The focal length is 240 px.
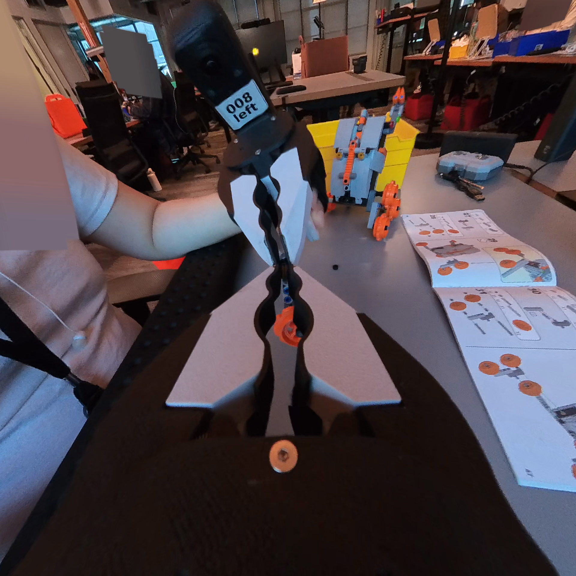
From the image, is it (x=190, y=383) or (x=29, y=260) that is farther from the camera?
(x=29, y=260)

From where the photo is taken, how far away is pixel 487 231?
35.0cm

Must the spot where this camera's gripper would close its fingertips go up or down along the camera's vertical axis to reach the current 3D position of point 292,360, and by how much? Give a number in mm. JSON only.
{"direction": "down", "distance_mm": 87}

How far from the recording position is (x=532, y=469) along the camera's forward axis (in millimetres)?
161

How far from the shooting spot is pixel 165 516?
0.042m

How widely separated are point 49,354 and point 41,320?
41mm

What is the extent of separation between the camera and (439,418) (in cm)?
6.0

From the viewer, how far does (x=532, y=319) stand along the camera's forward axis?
9.24 inches

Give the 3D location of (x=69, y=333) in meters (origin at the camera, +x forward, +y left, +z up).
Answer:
(0.269, 0.243, -0.051)

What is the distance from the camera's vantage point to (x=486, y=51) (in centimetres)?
245.7

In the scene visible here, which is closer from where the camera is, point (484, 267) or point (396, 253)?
point (484, 267)

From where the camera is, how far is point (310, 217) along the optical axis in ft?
0.657

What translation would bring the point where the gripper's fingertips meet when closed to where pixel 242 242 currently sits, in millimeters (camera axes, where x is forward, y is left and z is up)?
(245, 73, 61)

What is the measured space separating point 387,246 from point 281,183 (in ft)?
0.782

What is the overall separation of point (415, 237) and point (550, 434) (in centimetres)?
26.5

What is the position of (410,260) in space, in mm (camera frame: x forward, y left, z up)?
(332, -169, 38)

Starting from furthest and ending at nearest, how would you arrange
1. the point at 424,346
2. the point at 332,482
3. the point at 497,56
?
the point at 497,56
the point at 424,346
the point at 332,482

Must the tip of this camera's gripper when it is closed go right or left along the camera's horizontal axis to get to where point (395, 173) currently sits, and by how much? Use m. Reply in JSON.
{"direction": "right", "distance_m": 0.212}

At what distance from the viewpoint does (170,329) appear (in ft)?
0.891

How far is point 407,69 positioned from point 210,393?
6.230 meters

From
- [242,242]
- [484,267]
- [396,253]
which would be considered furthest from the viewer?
[242,242]

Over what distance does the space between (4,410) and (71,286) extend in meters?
0.130

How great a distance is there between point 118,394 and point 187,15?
29.5 cm

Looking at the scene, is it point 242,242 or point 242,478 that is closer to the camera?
point 242,478

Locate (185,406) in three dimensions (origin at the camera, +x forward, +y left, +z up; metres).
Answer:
(0.064, 0.027, -0.031)

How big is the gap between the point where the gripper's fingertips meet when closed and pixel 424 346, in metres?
0.174

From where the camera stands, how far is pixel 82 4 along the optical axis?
4901mm
